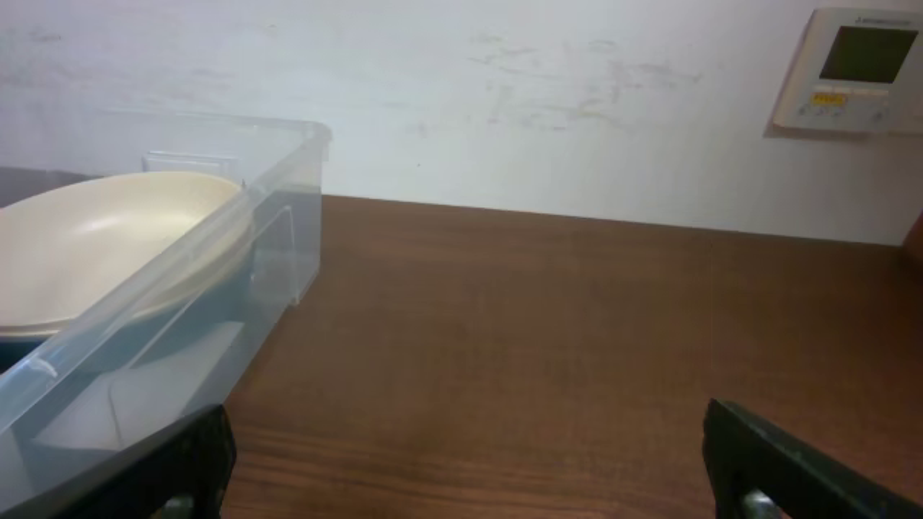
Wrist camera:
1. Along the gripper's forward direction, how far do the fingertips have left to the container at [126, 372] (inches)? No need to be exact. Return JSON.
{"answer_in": 3}
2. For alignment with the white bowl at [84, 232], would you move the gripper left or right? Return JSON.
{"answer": "left"}
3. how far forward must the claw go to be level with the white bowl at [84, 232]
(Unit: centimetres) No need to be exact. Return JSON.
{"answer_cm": 29}
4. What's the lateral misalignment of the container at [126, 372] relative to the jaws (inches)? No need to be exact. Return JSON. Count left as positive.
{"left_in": 6}
